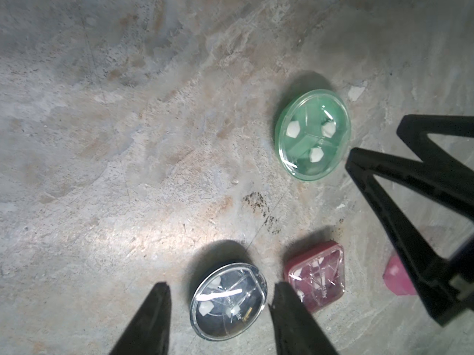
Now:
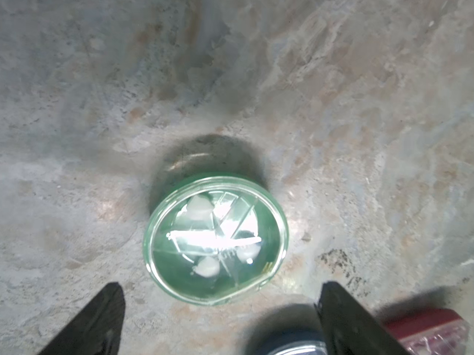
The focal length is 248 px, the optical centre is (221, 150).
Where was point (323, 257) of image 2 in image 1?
[247, 198]
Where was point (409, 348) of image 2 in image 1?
[309, 270]
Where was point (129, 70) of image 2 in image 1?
[112, 43]
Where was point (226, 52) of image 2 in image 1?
[180, 40]
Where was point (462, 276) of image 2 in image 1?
[339, 217]
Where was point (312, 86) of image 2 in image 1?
[235, 69]
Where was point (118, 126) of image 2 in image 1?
[100, 82]
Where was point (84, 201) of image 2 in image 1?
[64, 140]
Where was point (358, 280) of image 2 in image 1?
[272, 219]
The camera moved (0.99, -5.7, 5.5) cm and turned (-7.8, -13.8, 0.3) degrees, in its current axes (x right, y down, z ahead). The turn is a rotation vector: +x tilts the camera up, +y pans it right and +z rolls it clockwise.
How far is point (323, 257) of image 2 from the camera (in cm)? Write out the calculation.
Same point in image 1: (247, 198)
Lens distortion: small, but non-square pixels can throw off triangulation
Depth ≈ 16.9 cm
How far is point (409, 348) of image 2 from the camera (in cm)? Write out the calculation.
Same point in image 1: (309, 270)
Lens distortion: small, but non-square pixels can throw off triangulation
Depth ≈ 18.4 cm
